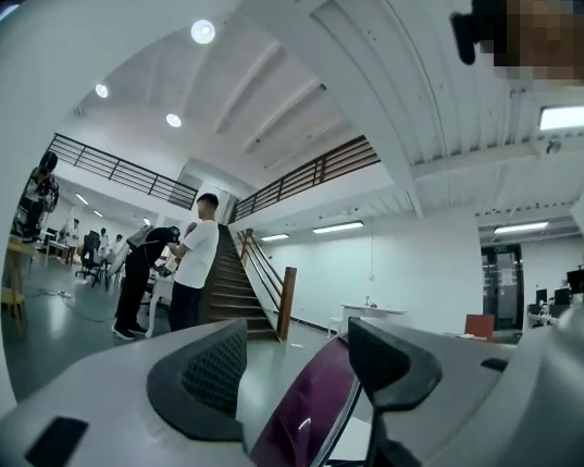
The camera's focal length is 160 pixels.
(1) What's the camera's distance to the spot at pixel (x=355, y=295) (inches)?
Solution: Looks like 121.0 in.
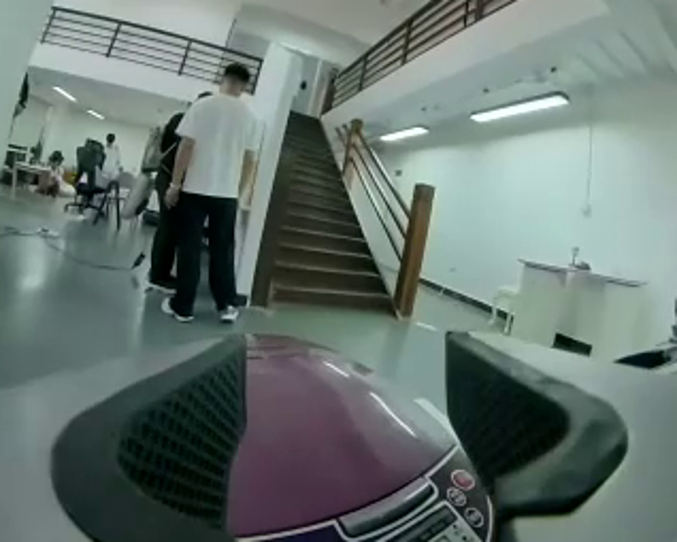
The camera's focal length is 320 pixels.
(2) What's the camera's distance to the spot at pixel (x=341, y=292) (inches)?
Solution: Looks like 120.7 in.
